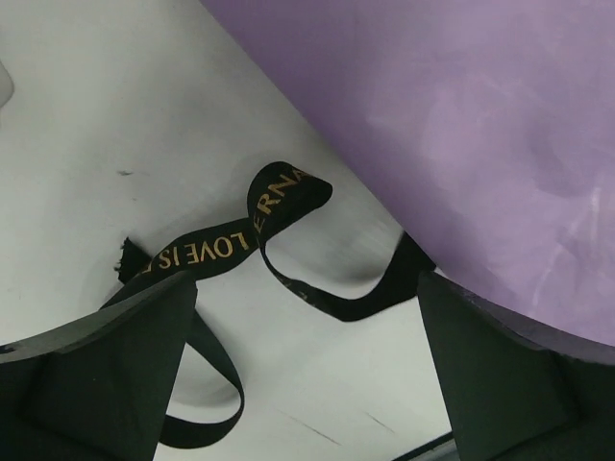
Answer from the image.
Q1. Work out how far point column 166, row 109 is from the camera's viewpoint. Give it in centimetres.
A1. approx. 15.9 centimetres

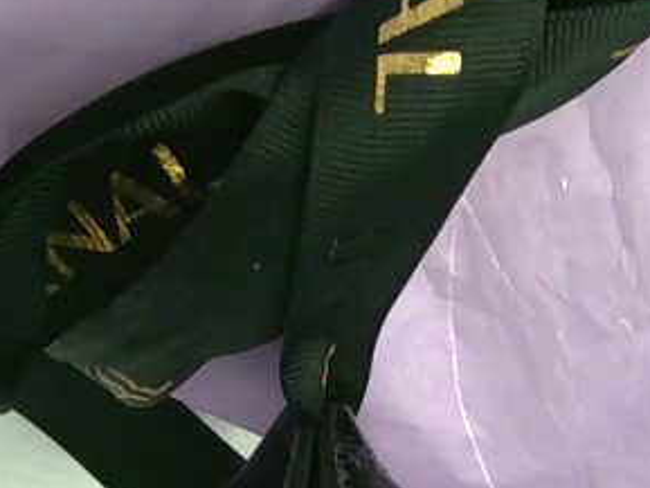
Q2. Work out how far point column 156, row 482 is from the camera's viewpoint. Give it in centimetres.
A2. approx. 18.7 centimetres

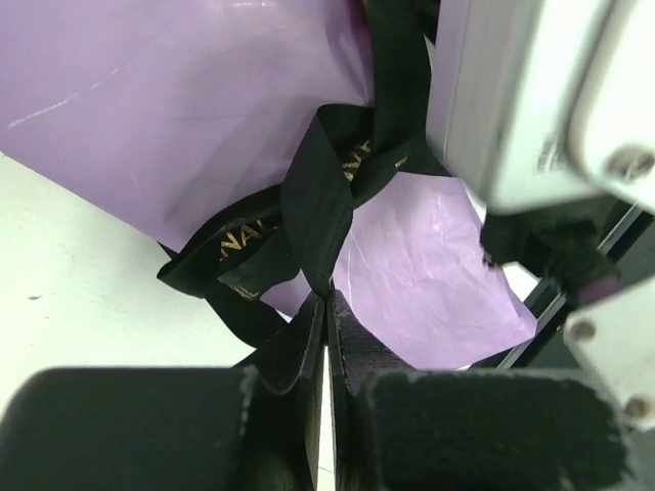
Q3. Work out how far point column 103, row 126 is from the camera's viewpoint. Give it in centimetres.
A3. approx. 18.7 centimetres

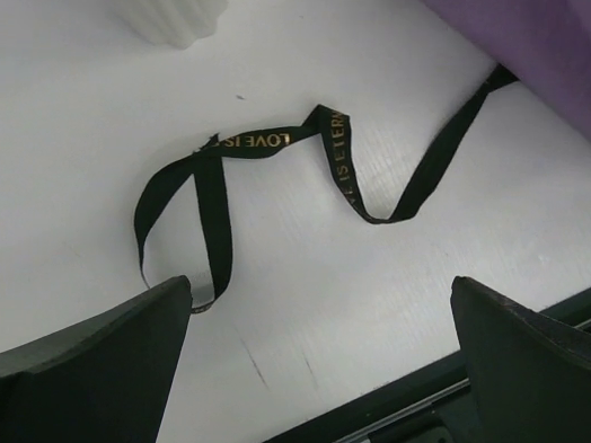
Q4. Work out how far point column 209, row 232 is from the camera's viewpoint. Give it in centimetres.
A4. approx. 36.5 centimetres

